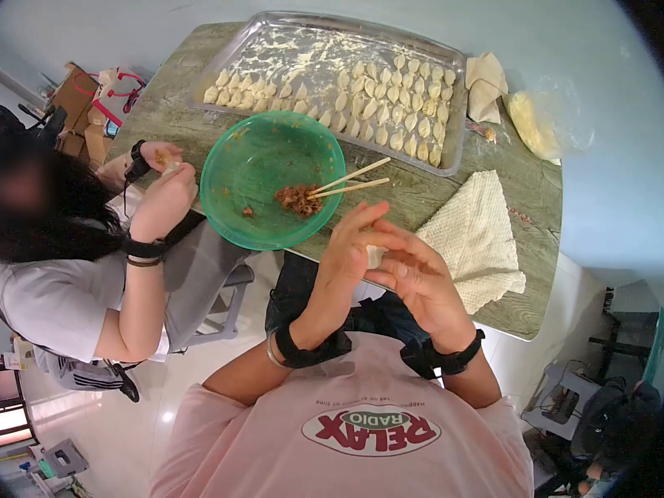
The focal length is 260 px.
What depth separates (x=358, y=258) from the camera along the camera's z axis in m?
0.223

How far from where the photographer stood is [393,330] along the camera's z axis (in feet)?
1.436

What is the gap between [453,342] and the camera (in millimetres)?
263

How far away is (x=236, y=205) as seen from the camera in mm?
437

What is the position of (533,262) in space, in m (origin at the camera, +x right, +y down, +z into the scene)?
(0.437, 0.034, 0.423)

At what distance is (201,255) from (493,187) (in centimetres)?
68.9

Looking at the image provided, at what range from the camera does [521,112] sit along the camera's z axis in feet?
1.369

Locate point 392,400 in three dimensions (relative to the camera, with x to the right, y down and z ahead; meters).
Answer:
(0.069, 0.164, 0.237)

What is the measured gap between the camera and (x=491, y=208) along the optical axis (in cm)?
42.7

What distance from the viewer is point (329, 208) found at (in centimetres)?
37.4

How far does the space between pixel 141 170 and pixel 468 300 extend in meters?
0.707

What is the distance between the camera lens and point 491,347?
112.9 cm

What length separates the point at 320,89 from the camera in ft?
1.543

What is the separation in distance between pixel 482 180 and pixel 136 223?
23.27 inches

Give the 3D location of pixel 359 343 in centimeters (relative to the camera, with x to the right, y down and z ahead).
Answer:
(4.5, 14.7, 37.4)

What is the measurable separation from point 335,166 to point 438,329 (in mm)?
274

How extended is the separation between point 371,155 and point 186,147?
40.4cm

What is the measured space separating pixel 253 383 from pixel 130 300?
0.692 ft
